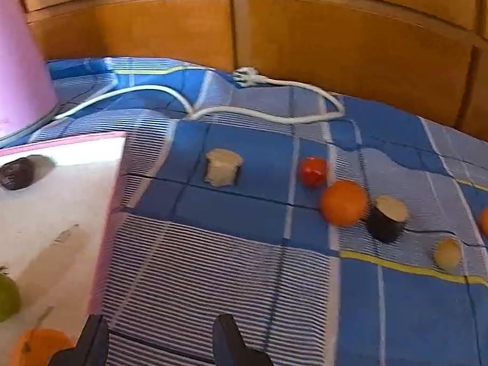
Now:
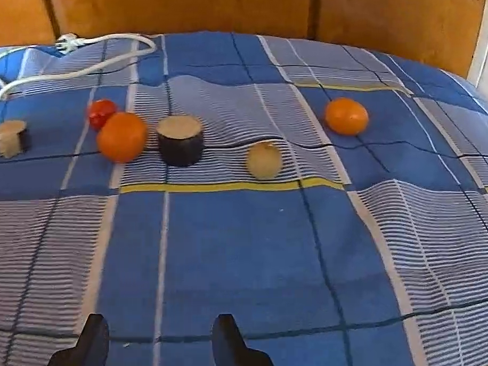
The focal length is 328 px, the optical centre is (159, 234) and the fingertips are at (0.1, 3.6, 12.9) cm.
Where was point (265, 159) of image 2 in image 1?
[450, 253]
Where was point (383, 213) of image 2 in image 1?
out of view
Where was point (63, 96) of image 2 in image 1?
[262, 137]
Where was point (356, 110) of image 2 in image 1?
out of view
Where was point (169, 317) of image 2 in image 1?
out of view
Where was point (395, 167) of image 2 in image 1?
out of view
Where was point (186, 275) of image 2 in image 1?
[399, 345]
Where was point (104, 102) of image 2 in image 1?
[319, 161]
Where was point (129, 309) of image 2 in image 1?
out of view
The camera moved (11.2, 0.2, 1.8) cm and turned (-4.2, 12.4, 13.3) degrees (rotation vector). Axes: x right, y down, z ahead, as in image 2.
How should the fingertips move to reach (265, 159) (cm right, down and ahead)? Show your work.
Match in image 1: (450, 253)
Lens distortion: too large to triangulate
Estimated depth ≈ 20.9 cm
Right of the camera ≈ 7.1 cm
Down from the camera ≈ -5.1 cm
Offset = (right, down, depth) − fingertips = (7.1, -5.1, 20.9) − (0.1, 3.6, 12.9) = (7.0, -8.7, 8.0) cm
Would closing now pinch that exact spot? no
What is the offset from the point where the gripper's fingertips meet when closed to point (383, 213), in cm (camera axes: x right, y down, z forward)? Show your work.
Match in image 1: out of view, so can't triangulate
Estimated depth ≈ 18.3 cm
Right of the camera ≈ 15.1 cm
Down from the camera ≈ -1.4 cm
Offset = (right, down, depth) − fingertips = (15.1, -1.4, 18.3) − (0.1, 3.6, 12.9) = (15.0, -5.0, 5.4) cm
Would closing now pinch that exact spot? no
